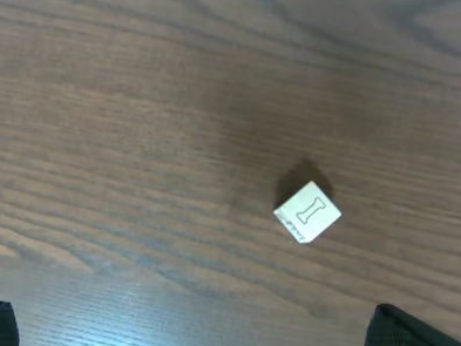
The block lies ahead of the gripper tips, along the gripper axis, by 15 cm.
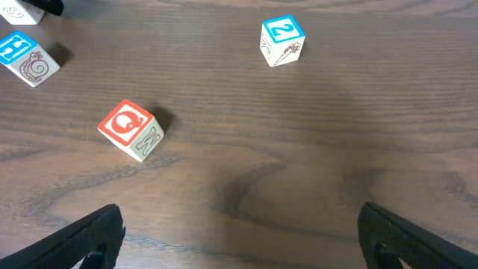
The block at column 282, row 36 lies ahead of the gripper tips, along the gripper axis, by 15 cm.
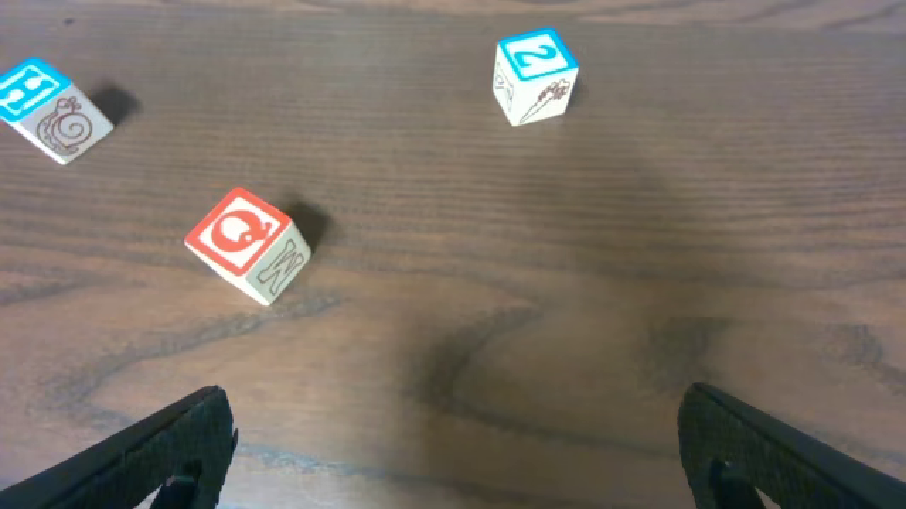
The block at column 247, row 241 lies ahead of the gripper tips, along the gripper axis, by 9 cm.
